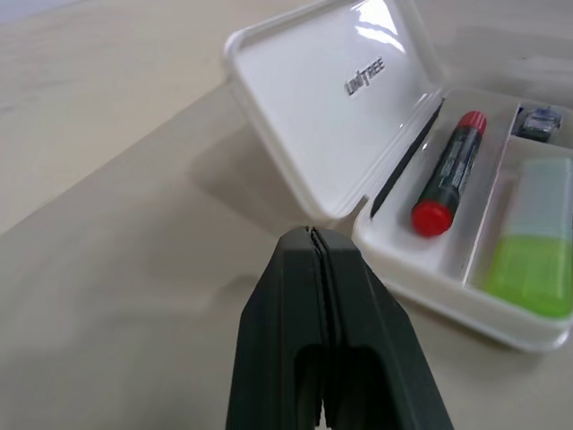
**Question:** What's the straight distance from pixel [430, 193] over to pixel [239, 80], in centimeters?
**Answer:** Straight line: 10.4 centimetres.

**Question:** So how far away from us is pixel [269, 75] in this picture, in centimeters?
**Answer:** Estimated at 13.9 centimetres.

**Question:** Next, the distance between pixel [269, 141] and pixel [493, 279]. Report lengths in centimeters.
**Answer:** Roughly 10.4 centimetres in a straight line.

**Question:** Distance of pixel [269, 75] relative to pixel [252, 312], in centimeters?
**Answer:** They're about 10.4 centimetres apart.

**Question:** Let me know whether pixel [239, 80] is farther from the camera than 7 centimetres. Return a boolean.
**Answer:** true

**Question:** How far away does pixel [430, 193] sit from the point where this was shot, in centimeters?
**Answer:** Close to 17.0 centimetres.

